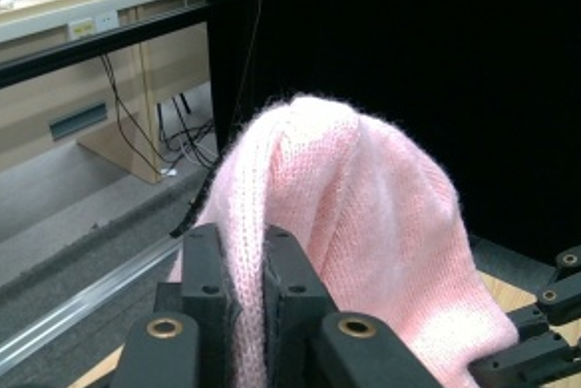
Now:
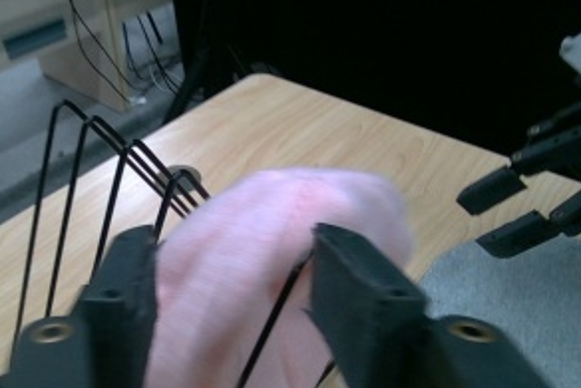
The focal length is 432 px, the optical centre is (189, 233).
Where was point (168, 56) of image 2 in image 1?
[197, 127]
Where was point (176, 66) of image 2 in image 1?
[205, 137]
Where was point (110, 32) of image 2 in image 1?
[146, 112]
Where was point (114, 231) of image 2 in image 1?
hidden
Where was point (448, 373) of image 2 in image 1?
on the gripper
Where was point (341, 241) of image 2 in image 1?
on the gripper
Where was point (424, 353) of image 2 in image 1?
on the gripper
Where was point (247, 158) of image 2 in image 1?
hidden
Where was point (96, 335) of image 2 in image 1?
on the gripper
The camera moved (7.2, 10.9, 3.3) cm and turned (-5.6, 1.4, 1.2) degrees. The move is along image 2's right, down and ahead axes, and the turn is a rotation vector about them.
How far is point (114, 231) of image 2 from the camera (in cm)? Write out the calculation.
Match in image 1: hidden, so can't triangulate
Depth by eye ≈ 40.3 cm
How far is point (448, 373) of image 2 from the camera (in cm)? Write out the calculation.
Match in image 1: it moves with the camera, so can't triangulate
Depth by eye ≈ 6.1 cm
